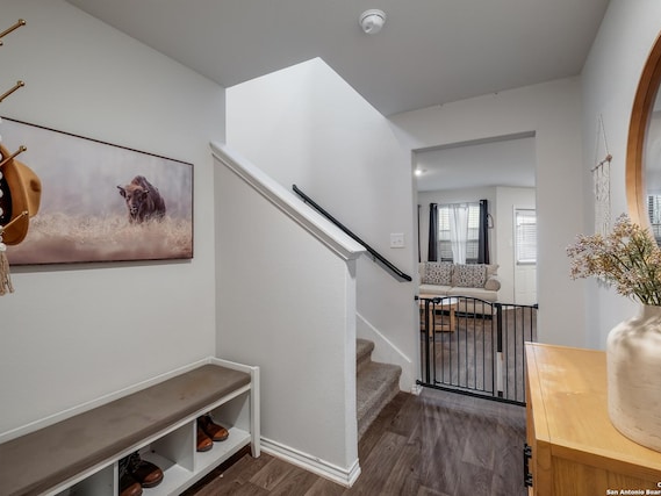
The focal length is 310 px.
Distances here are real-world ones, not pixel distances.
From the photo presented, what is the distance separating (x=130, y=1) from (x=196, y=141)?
0.75m

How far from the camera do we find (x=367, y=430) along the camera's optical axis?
2.12 m

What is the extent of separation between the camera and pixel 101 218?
1.55m

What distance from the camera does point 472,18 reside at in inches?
61.5

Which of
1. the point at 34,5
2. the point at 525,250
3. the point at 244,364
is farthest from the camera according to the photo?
the point at 525,250

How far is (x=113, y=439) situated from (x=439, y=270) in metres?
5.85

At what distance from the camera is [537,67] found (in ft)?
6.53

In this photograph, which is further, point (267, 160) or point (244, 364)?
point (267, 160)

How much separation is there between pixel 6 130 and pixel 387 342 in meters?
2.65

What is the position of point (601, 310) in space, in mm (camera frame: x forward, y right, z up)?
(1646, 1444, -335)

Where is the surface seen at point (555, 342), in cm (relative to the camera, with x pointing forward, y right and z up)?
(217, 158, -66)

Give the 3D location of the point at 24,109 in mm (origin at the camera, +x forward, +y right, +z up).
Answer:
(1338, -1292, 584)

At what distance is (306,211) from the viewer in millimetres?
1739

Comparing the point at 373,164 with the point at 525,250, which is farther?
the point at 525,250

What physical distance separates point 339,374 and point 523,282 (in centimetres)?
604

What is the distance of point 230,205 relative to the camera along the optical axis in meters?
2.07

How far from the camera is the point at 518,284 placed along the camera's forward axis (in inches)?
246

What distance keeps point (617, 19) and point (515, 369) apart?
253 centimetres

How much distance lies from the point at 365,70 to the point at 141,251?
1.76 m

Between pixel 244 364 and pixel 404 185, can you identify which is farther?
pixel 404 185

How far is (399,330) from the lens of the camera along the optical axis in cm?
268

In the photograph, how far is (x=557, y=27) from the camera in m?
1.61

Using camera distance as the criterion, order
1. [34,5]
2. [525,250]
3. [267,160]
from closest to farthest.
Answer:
[34,5] → [267,160] → [525,250]
